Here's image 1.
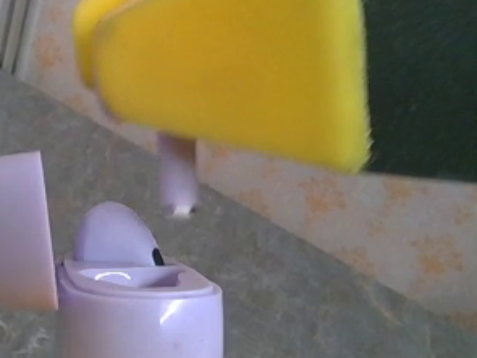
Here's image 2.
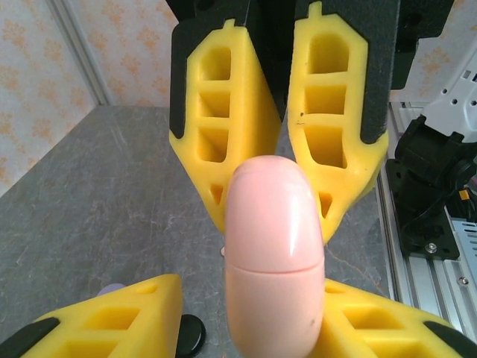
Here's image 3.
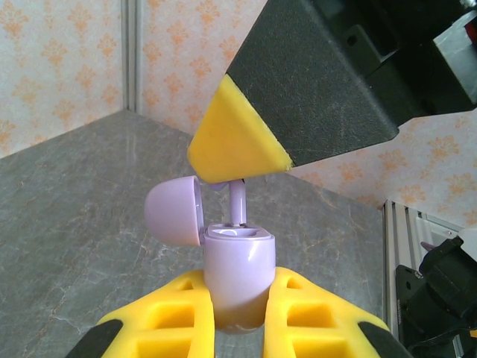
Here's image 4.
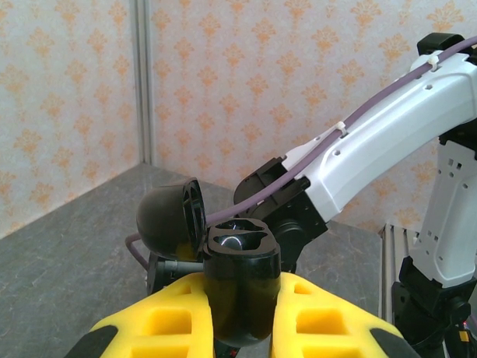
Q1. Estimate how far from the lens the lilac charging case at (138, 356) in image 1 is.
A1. about 71 millimeters

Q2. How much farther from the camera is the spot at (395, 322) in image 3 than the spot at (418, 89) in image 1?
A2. 332 millimeters

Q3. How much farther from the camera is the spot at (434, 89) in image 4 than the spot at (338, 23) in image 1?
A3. 171 millimeters

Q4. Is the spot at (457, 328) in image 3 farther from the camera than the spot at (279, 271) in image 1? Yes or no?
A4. no

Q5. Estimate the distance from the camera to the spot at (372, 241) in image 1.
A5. about 775 millimeters

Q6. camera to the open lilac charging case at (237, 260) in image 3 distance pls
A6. about 73 millimeters

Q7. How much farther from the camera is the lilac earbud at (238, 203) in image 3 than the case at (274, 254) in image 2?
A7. 46 millimeters

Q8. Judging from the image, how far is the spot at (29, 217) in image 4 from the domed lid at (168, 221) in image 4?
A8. about 749 millimeters

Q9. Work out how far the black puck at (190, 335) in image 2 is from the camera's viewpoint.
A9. about 341 millimeters

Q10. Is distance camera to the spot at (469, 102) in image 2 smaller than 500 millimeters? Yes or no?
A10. yes

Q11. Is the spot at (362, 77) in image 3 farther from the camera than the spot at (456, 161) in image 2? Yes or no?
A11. no

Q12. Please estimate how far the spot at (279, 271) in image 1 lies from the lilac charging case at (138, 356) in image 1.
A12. about 602 millimeters

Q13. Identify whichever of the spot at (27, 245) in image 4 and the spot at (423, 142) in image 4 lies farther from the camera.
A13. the spot at (27, 245) in image 4

